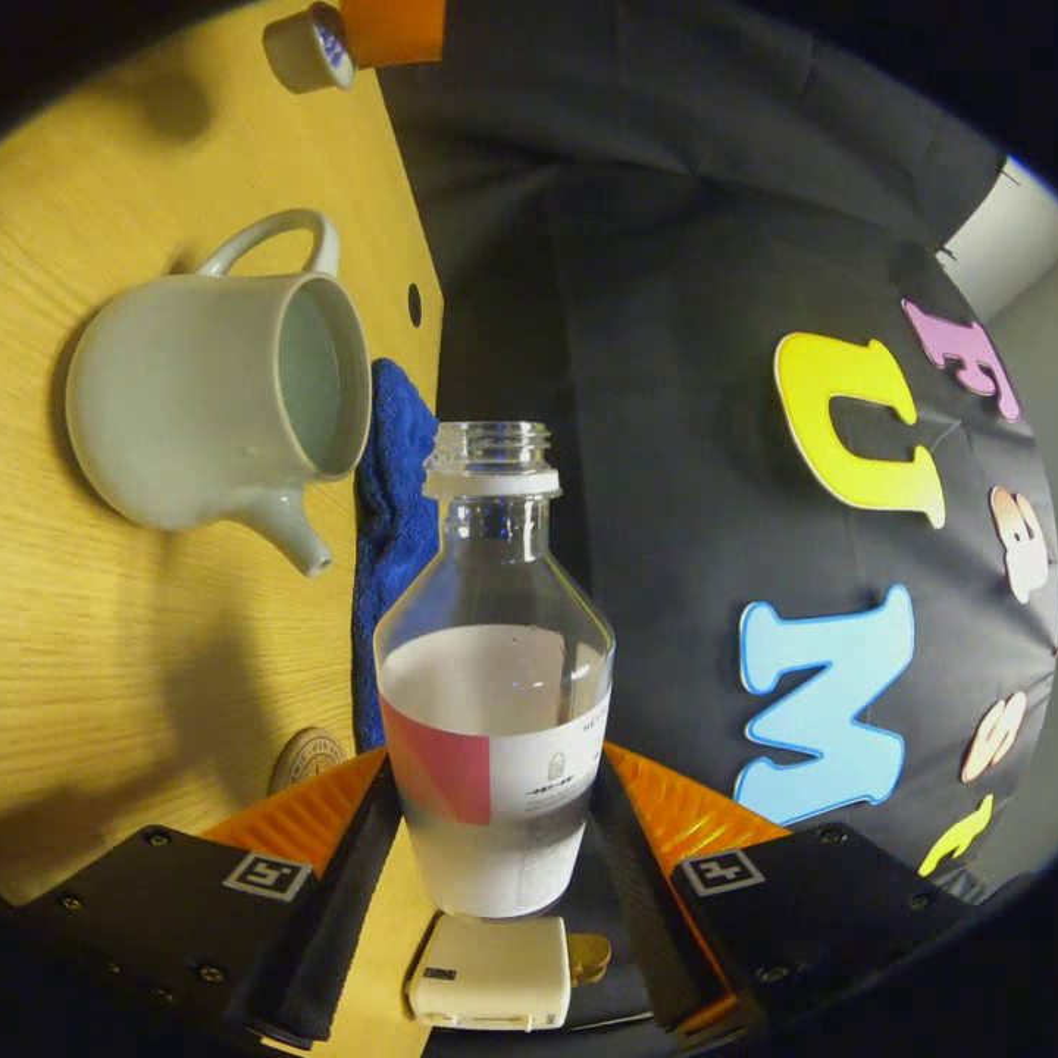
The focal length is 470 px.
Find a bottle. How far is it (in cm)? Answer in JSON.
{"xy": [492, 641], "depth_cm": 8.9}
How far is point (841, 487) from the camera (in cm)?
49.1
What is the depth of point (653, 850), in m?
0.071
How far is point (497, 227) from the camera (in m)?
0.627
